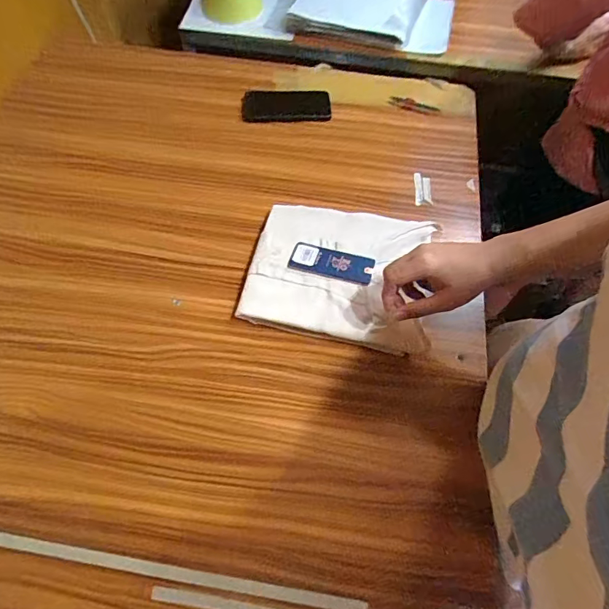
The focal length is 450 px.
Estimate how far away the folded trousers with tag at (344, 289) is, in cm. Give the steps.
Edge pixels: (235, 315), (428, 341)
Physical size parallel to the image plane ~ 28.8 cm
Size in the image = sqrt((428 - 235)**2 + (341 - 315)**2) = 195 px
Depth = focal length * physical size / size in the image = 450 * 28.8 / 195 = 66.5 cm
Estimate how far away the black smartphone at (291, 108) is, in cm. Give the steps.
Edge pixels: (241, 106), (331, 106)
Physical size parallel to the image plane ~ 17.2 cm
Size in the image = 331 - 241 = 90 px
Depth = focal length * physical size / size in the image = 450 * 17.2 / 90 = 86.0 cm
